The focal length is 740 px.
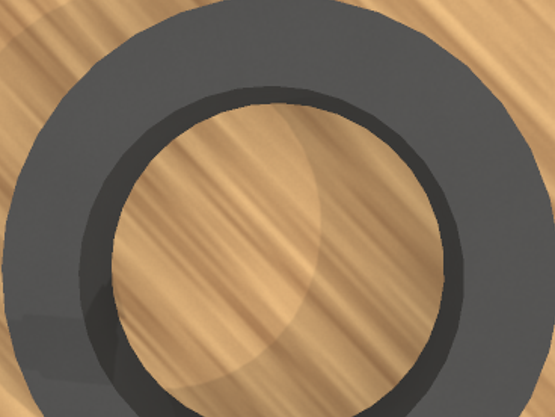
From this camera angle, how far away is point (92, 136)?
148 mm

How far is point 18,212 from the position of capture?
0.488 feet

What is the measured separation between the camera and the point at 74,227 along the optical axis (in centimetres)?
14.8

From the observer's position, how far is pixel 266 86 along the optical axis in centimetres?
14.6

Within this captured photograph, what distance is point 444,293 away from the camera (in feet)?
0.54
